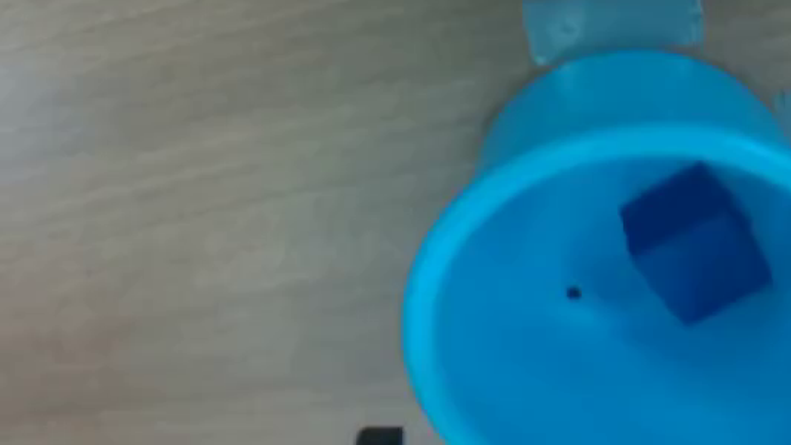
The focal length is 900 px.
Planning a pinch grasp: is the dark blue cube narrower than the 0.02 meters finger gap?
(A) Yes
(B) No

B

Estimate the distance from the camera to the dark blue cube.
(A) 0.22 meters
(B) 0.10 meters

A

